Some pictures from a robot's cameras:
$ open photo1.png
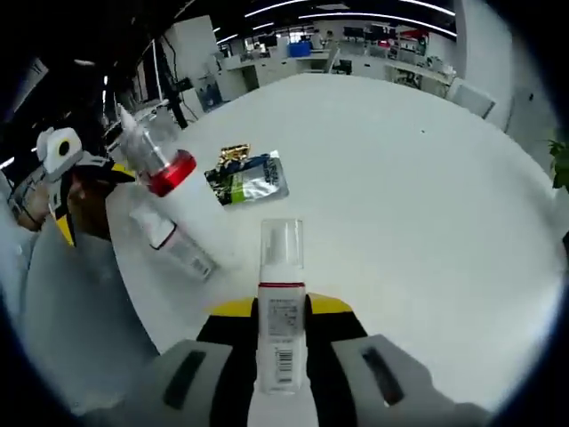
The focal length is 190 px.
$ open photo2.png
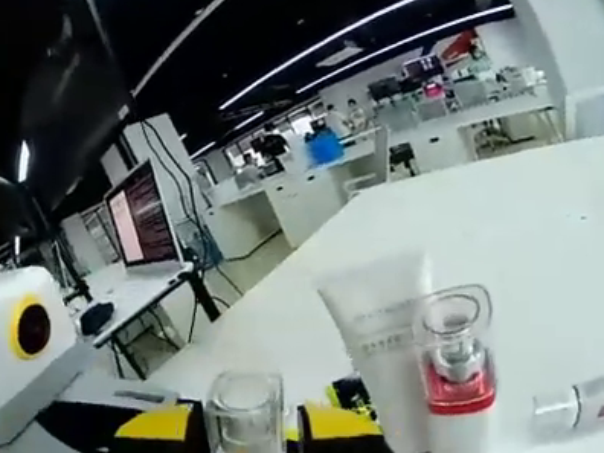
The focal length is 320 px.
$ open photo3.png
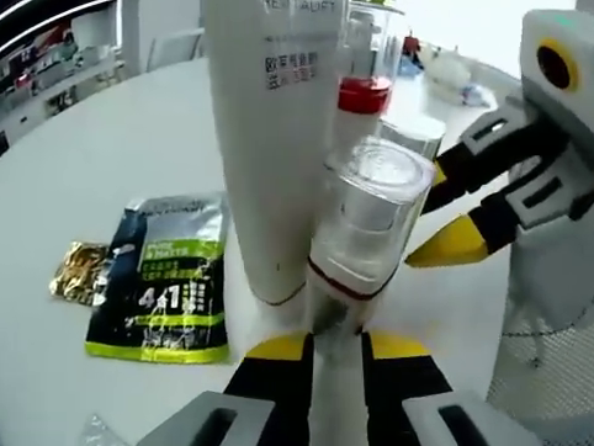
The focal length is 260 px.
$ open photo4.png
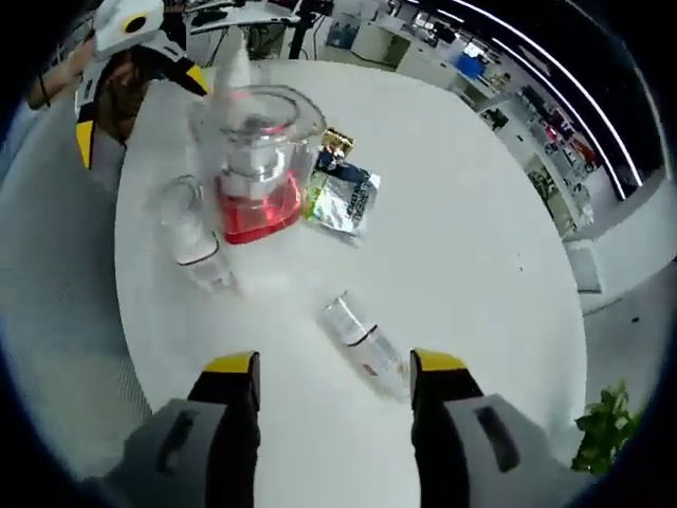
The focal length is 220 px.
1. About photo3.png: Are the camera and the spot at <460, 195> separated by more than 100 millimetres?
yes
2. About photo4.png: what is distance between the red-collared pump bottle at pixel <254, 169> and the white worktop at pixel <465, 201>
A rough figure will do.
about 387 millimetres
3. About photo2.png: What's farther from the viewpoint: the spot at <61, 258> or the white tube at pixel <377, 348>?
the spot at <61, 258>
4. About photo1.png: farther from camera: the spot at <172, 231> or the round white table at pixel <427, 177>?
the round white table at pixel <427, 177>
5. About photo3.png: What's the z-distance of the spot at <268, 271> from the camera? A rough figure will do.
about 114 millimetres
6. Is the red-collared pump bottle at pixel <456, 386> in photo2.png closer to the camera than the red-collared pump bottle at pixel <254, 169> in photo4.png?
no
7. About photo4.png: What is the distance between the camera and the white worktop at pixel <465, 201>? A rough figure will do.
about 344 millimetres
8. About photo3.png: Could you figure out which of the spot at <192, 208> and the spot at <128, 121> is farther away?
the spot at <128, 121>
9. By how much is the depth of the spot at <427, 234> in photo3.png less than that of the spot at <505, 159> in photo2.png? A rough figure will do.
644 millimetres
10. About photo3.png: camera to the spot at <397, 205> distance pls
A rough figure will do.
about 62 millimetres
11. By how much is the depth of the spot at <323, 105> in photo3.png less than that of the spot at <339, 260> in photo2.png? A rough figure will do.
607 millimetres
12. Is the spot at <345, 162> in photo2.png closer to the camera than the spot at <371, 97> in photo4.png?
no
